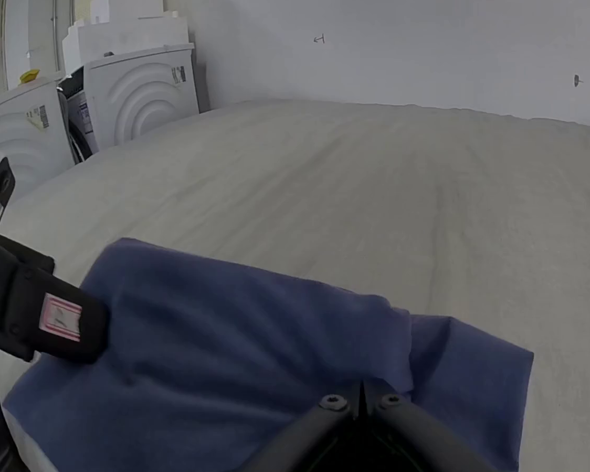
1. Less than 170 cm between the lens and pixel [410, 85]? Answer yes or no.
yes
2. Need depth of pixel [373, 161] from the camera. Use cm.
38.9
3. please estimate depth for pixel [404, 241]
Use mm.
229
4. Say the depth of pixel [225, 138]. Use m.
0.625
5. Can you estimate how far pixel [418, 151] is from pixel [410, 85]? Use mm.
732
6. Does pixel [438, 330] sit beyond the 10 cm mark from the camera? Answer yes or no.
yes
